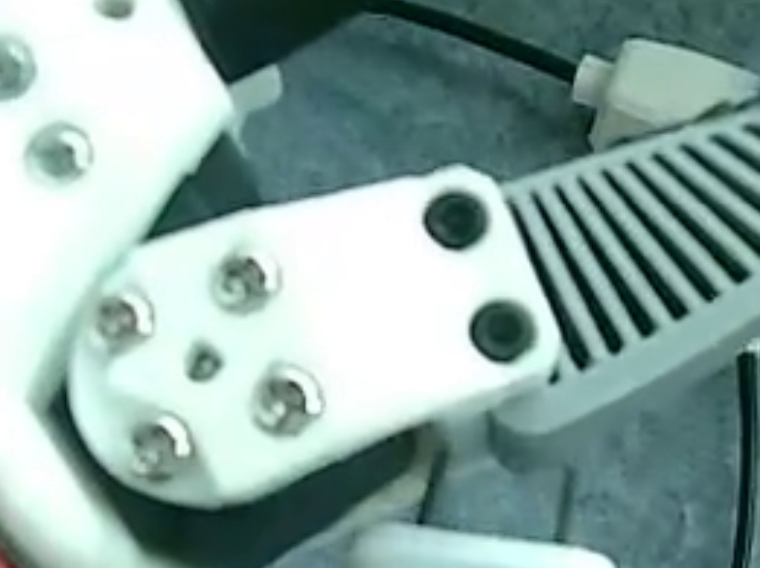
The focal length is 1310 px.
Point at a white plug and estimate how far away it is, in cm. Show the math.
Location: (659, 85)
Edges: (580, 106), (718, 60)
Apparent span = √((718 - 580)² + (106 - 60)²) = 145 px
Actual span ≈ 3.3 cm
Distance from the camera = focal length · actual span / apparent span = 1310 · 3.3 / 145 = 29.8 cm
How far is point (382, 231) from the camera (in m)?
0.11
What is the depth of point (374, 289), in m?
0.11
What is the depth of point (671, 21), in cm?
32.0
